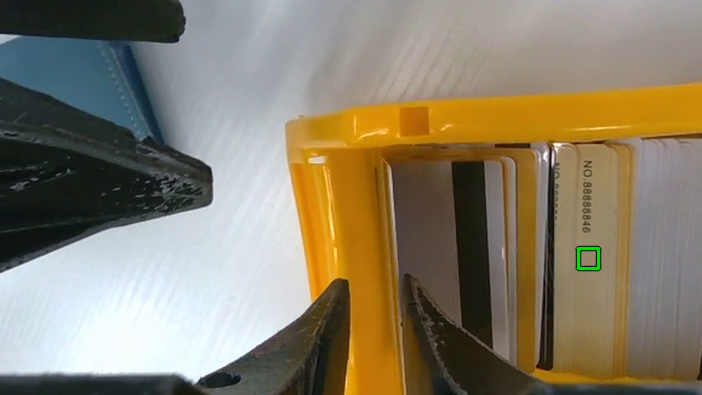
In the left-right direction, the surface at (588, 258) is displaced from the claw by 7 centimeters to the right.
